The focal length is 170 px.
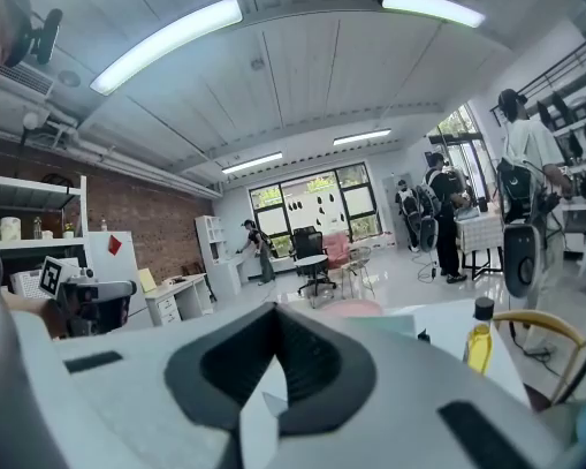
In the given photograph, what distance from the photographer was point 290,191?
15.782 ft

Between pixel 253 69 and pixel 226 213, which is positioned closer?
pixel 253 69

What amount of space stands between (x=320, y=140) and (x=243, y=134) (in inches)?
72.17

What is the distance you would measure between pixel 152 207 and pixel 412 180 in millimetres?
6515

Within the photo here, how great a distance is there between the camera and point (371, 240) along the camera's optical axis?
4.44m

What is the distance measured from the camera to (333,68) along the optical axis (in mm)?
1624

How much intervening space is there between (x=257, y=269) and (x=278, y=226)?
51.45 inches

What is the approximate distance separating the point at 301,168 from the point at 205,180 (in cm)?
270.5

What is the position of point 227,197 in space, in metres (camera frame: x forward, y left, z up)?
(4.883, 1.954, 1.087)

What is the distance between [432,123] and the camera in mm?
3340

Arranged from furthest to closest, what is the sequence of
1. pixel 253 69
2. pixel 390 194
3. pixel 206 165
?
1. pixel 390 194
2. pixel 206 165
3. pixel 253 69

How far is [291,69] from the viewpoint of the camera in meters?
1.56

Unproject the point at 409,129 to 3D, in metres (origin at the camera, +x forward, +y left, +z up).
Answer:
(3.672, -3.115, 2.690)

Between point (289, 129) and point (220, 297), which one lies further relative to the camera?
point (220, 297)

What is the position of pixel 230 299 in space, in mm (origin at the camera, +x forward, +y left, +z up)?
(3673, 1375, -1464)

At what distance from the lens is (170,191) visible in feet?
10.52

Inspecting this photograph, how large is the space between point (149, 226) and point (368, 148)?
5.66 meters

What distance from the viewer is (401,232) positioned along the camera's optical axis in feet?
13.85

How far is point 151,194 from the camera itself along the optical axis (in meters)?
2.61

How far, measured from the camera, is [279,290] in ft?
11.77

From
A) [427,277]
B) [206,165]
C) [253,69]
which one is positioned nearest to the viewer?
[253,69]

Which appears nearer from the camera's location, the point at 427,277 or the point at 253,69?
the point at 253,69

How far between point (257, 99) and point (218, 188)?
3387 mm
